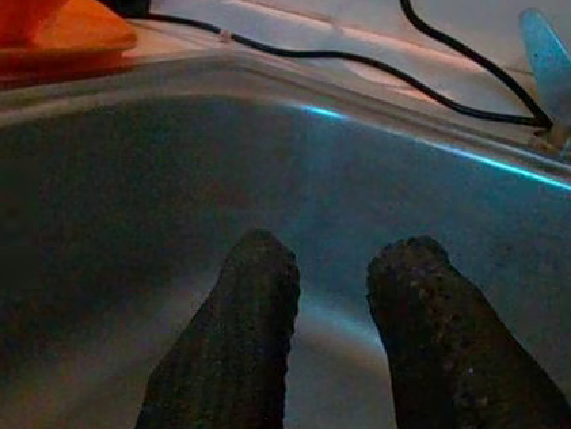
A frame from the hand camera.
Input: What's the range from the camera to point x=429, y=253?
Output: about 9.1 centimeters
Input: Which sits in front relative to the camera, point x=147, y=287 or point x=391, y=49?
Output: point x=147, y=287
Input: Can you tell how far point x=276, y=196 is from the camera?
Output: about 38.9 centimeters
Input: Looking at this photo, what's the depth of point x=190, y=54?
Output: about 42.3 centimeters
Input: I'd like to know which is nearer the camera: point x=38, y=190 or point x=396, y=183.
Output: point x=38, y=190
